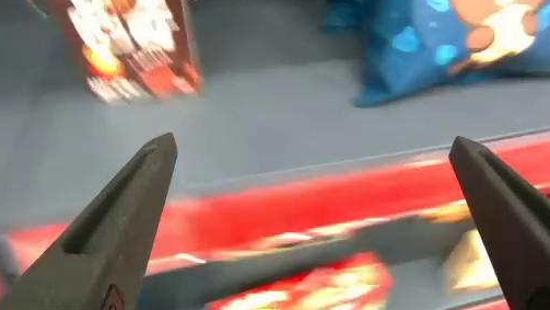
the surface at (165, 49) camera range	29.8 centimeters
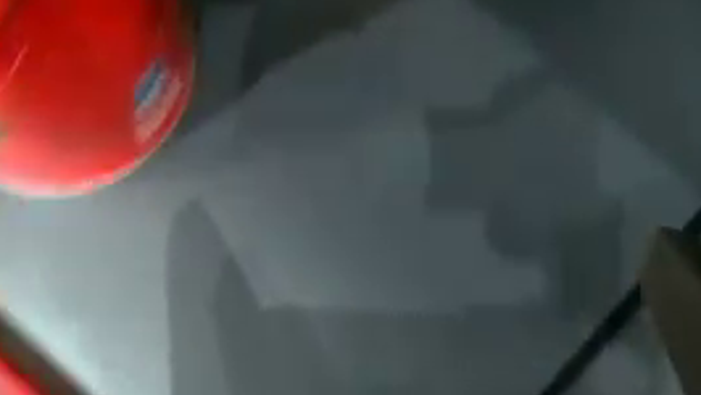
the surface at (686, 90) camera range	23.5 centimeters
